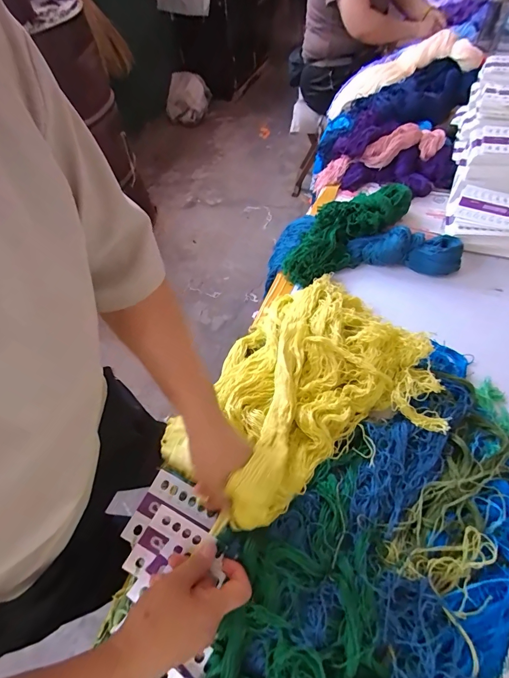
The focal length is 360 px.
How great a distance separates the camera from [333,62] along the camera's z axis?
62.95 inches

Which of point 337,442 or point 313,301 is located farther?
point 313,301

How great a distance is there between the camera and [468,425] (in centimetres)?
53.6

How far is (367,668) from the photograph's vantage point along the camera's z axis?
0.35m

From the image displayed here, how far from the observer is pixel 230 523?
1.345 ft

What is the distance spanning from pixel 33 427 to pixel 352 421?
43.0cm

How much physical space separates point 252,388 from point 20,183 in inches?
16.05

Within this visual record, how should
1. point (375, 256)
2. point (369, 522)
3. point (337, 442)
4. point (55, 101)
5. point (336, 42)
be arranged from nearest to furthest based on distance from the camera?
point (55, 101)
point (369, 522)
point (337, 442)
point (375, 256)
point (336, 42)

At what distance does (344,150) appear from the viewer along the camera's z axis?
0.97 meters

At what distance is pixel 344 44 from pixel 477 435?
1.70m

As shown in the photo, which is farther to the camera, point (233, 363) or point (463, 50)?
point (463, 50)

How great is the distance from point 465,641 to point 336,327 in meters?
0.40

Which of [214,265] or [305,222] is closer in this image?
[305,222]

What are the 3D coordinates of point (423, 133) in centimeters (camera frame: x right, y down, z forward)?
(43.0, -52.3, 92.5)

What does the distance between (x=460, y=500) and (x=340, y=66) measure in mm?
1814

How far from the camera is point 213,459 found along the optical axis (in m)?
0.39

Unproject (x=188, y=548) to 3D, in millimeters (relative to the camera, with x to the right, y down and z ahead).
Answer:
(-75, 238, 403)

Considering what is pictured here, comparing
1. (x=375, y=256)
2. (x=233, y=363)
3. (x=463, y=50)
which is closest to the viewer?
(x=233, y=363)

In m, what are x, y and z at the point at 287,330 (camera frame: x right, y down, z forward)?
(0.056, -0.014, 0.607)

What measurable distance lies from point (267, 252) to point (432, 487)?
1425mm

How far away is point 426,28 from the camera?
144.9 cm

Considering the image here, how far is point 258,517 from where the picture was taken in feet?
1.29

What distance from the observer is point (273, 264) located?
804 mm
